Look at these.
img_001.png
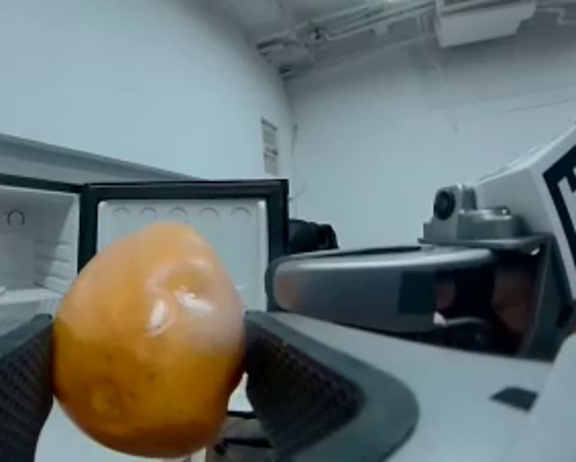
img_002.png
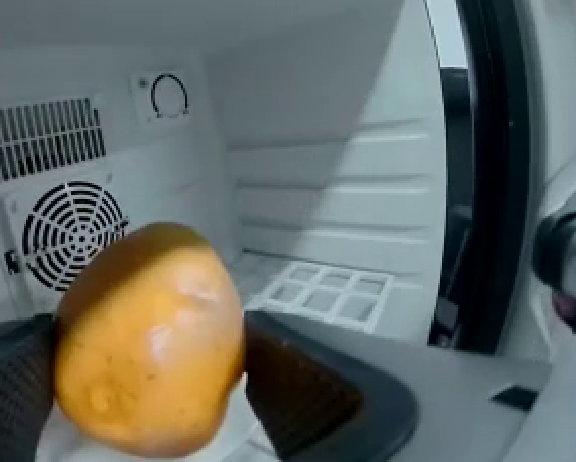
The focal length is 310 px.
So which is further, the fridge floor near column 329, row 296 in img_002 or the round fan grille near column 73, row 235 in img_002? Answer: The fridge floor.
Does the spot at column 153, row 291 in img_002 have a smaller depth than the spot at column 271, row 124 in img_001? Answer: Yep.
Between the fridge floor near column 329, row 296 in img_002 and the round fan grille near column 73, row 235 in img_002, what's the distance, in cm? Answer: About 20 cm.
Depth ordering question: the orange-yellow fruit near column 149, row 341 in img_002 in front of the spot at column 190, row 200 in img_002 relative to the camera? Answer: Yep.
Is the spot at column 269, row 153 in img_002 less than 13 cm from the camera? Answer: Nope.
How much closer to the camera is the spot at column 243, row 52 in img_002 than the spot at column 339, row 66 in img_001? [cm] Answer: 324 cm.
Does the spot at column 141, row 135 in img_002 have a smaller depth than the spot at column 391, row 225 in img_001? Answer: Yep.
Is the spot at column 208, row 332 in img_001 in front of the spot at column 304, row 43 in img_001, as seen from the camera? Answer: Yep.
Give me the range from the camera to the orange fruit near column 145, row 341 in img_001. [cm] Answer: About 7 cm.
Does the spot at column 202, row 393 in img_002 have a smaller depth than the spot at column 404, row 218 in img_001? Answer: Yep.
